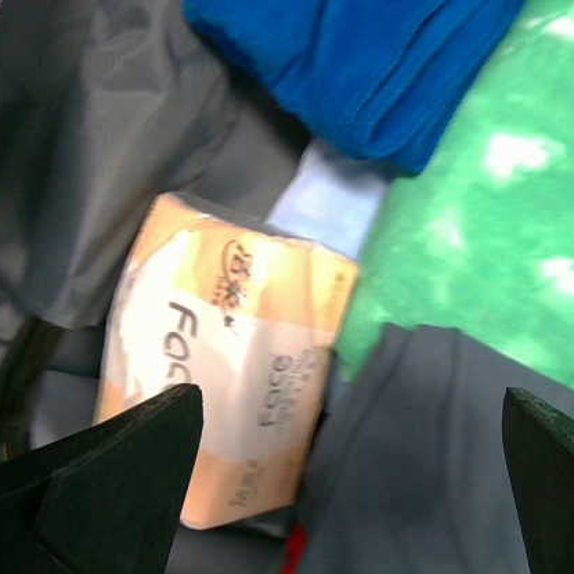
Should the gripper move to the right or to the left in order to line up with the grey garment near (414, 570)?
Answer: right
Is the gap between the gripper fingertips and the blue cloth near (376, 75) at most 20cm, measured in a straight line? Reply YES or NO.
Answer: YES
